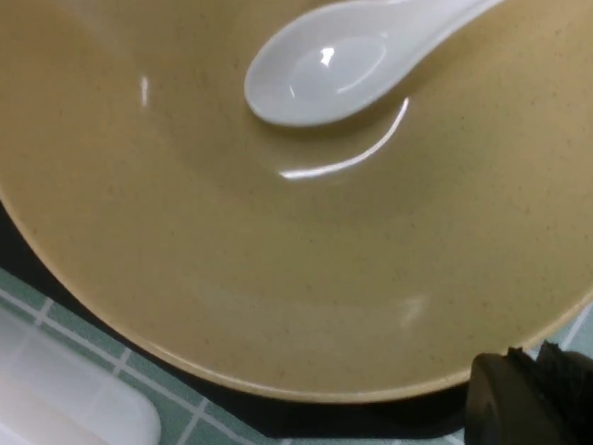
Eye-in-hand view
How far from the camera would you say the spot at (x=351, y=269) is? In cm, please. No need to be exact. Around 23cm.
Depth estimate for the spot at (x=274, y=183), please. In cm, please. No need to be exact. Close to 26cm.
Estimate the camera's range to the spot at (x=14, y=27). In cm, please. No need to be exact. Roughly 20cm.
